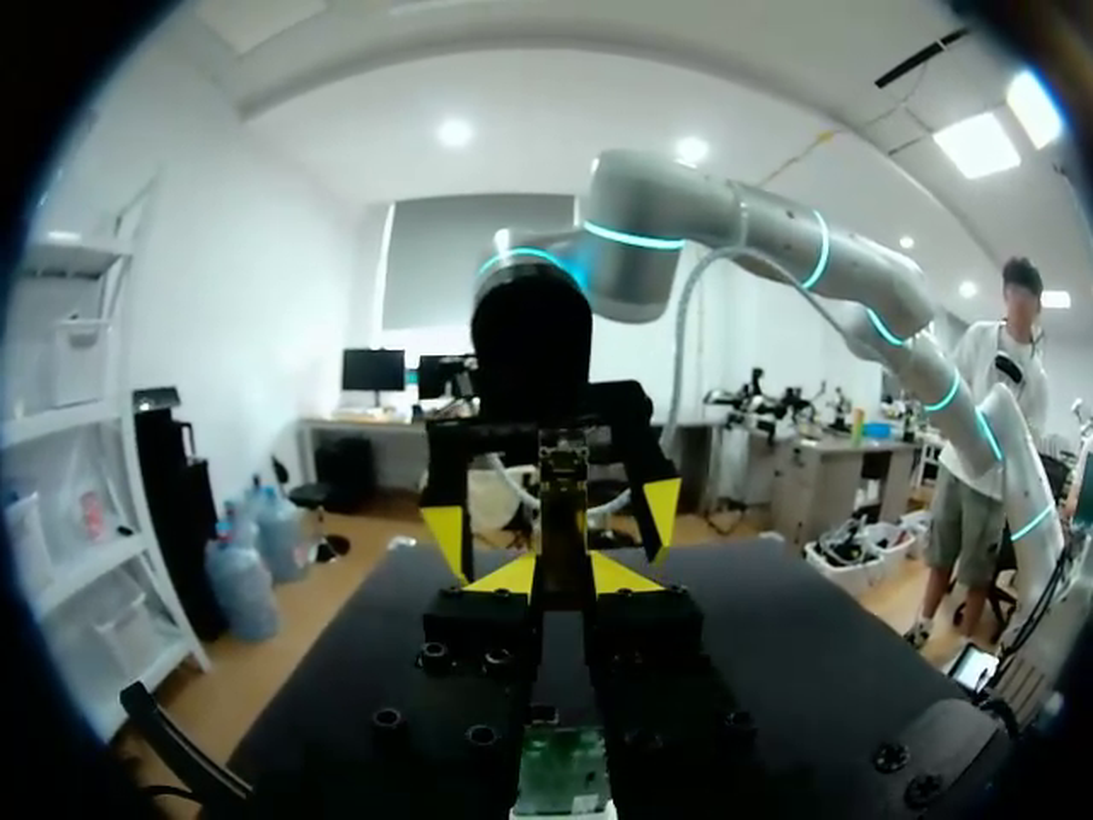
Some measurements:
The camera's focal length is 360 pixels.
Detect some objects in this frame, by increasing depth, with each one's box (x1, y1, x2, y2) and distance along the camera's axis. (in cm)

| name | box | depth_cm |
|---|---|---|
| blue water bottle | [256, 487, 311, 584] | 130.7 |
| gray desk | [772, 437, 919, 548] | 144.9 |
| black stool | [272, 458, 350, 562] | 160.5 |
| black computer monitor | [342, 348, 405, 391] | 257.8 |
| gray window blind | [383, 195, 574, 330] | 263.3 |
| gray desk | [297, 413, 429, 492] | 275.8 |

